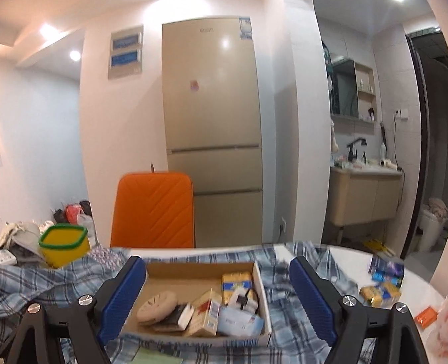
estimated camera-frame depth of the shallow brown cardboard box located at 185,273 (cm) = 39
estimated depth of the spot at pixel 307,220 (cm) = 129
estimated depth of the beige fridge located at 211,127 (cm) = 106
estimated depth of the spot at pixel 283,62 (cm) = 123
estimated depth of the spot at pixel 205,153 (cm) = 109
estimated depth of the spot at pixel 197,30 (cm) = 93
